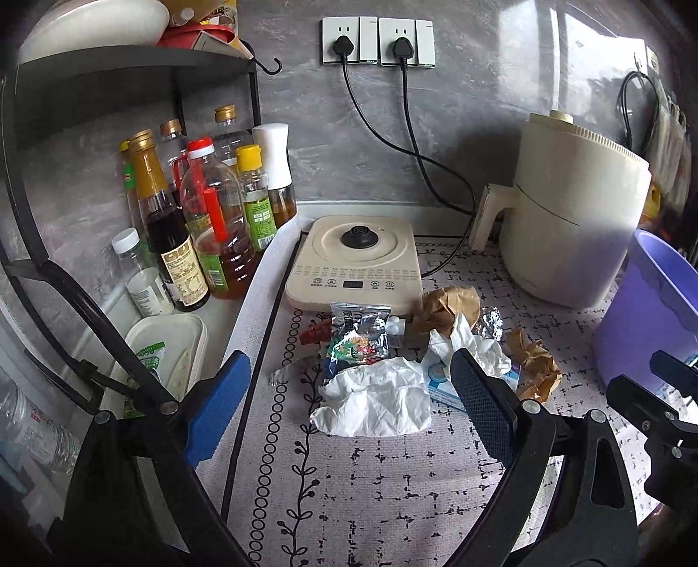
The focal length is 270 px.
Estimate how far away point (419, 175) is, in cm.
44.0
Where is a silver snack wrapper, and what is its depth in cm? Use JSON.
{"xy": [360, 337], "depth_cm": 24.8}
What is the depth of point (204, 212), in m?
0.276
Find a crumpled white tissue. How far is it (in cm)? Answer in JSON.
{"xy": [375, 399], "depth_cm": 22.0}
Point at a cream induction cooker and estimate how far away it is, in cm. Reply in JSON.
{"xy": [355, 266], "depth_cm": 36.2}
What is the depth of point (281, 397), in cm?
24.2
